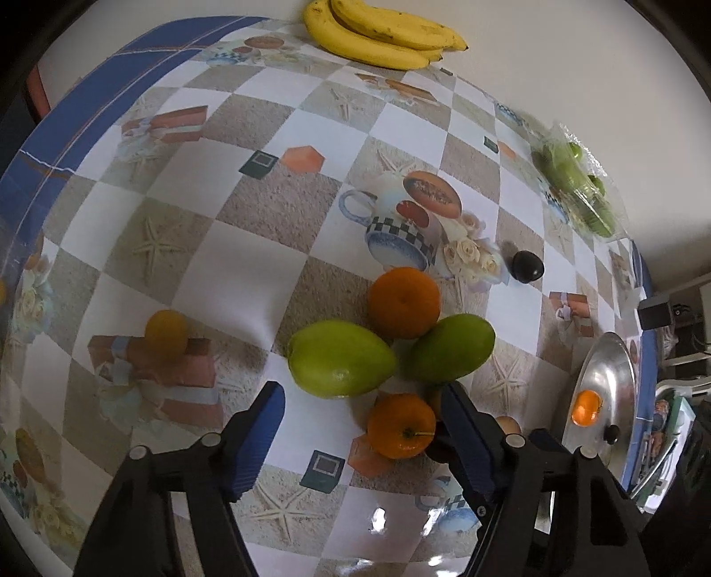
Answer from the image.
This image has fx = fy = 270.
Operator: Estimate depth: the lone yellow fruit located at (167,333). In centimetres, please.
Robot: 11.2 centimetres
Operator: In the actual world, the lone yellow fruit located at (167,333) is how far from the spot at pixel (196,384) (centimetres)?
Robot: 3.3 centimetres
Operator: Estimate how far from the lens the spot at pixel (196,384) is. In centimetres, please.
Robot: 12.7 centimetres
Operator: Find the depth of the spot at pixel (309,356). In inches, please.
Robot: 4.6 inches
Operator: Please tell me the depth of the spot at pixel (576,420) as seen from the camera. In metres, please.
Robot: 0.187 metres
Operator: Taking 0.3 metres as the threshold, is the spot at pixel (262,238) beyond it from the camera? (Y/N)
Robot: N
